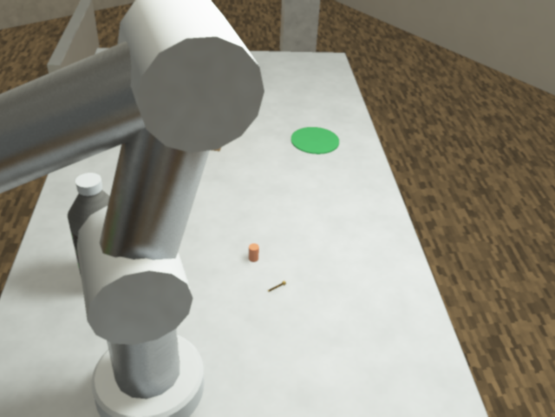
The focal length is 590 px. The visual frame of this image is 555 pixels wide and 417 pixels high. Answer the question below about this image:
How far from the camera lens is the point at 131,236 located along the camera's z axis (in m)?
0.52

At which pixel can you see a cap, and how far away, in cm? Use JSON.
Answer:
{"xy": [253, 252], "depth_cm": 86.7}

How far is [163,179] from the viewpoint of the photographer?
489 mm

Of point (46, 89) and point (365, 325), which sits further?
point (365, 325)

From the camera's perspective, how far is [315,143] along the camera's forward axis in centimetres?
113.8

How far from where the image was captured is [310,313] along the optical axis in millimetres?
805

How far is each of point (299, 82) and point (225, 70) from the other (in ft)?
3.09

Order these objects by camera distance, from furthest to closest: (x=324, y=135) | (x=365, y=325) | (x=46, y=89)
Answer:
(x=324, y=135), (x=365, y=325), (x=46, y=89)

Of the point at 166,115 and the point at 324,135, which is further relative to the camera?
the point at 324,135

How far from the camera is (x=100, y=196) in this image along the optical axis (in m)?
0.75

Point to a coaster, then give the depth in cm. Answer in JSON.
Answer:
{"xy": [315, 140], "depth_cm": 114.8}

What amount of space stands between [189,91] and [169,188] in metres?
0.10

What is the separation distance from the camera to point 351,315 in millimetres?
804

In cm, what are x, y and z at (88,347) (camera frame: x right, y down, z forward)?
(-23.4, 17.2, 74.9)

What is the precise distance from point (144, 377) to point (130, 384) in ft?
0.07

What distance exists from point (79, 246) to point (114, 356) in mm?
123

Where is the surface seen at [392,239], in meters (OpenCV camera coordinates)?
(0.182, 0.049, 0.933)

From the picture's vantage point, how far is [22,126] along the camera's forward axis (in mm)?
459

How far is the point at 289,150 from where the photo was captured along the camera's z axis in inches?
44.18
